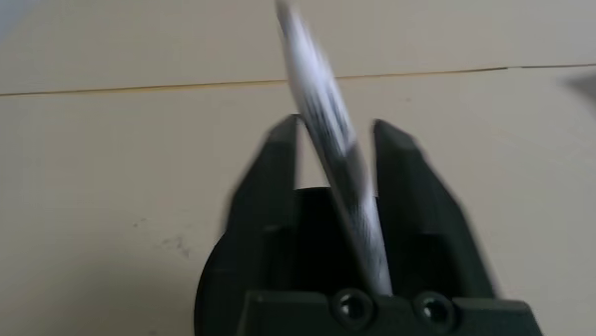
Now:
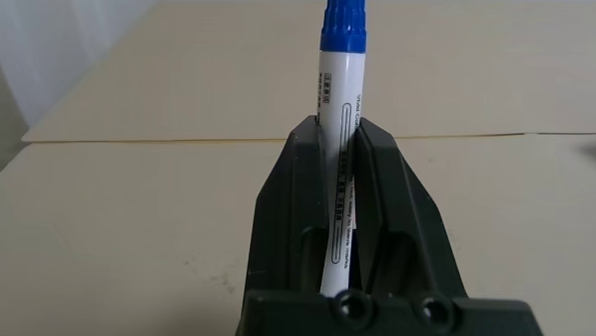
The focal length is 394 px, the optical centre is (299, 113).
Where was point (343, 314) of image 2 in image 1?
on the gripper
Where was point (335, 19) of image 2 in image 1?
moved
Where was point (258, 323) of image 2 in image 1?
on the gripper
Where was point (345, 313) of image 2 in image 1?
on the gripper
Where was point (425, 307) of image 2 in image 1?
on the gripper
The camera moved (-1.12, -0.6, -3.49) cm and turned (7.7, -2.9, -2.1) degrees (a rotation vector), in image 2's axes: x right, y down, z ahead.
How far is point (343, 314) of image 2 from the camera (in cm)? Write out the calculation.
Match in image 1: it moves with the camera, so can't triangulate
Estimated depth ≈ 6.0 cm
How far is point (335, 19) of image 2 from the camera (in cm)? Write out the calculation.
Match in image 1: it moved, so can't triangulate
Estimated depth ≈ 11.2 cm
